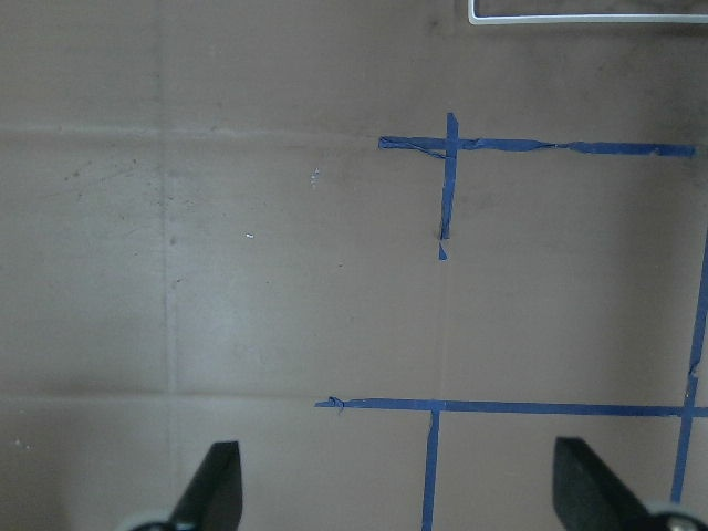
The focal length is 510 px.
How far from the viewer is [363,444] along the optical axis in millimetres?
493

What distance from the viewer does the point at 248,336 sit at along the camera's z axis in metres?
0.477

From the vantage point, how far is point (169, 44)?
1.433ft

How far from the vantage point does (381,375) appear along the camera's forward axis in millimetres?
483

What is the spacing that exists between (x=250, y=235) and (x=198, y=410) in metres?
0.176

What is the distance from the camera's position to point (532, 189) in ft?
1.496

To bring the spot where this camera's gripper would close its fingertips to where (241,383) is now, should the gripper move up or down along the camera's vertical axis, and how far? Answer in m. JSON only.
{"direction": "down", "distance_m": 0.053}

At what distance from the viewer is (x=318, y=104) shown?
1.460 feet

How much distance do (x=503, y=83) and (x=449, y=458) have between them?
0.348m

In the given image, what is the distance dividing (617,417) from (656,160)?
240 millimetres

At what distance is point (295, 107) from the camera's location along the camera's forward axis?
1.461 ft

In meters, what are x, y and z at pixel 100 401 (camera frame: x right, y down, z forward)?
(-0.243, 0.128, 0.487)

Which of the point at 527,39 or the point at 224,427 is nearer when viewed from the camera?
the point at 527,39

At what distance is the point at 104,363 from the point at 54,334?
0.052 meters

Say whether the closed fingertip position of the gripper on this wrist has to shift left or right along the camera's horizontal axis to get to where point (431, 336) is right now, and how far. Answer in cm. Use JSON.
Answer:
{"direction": "right", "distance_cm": 5.8}

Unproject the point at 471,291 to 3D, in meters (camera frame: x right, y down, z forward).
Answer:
(0.105, 0.024, 0.470)

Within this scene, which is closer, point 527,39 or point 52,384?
point 527,39

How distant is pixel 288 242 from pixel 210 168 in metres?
0.094

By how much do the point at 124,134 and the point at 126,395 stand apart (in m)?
0.241

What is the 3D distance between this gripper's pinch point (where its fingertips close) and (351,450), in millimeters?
356

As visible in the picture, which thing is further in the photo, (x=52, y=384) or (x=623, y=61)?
(x=52, y=384)

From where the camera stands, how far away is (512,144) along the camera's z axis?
0.450m

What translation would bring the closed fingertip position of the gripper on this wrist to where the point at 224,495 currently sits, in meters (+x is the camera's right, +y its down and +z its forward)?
(-0.045, -0.001, -0.032)

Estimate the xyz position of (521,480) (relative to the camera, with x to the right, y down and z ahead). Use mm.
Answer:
(160, 209, 499)

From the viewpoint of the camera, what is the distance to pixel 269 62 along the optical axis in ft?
1.442
